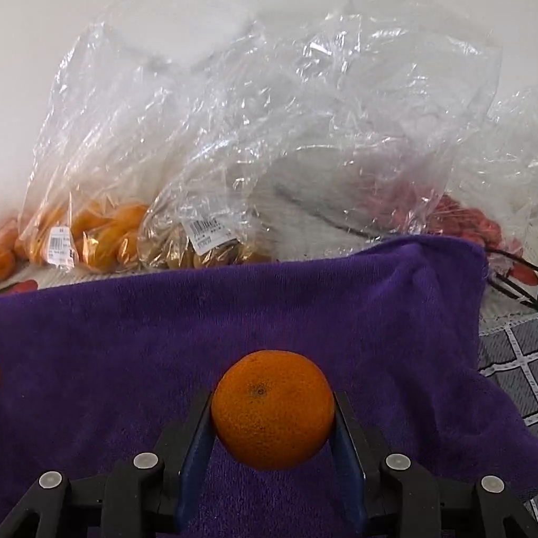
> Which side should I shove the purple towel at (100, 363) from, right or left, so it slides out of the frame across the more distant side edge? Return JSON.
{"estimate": "left"}
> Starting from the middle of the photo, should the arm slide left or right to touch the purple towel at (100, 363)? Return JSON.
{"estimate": "left"}
